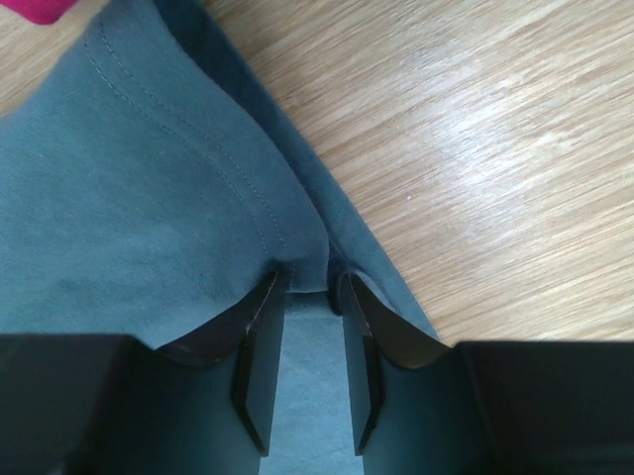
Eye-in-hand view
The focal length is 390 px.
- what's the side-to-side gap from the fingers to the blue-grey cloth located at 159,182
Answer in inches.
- 2.1in left.
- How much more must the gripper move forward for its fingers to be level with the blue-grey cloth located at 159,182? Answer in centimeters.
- About 2.2cm.
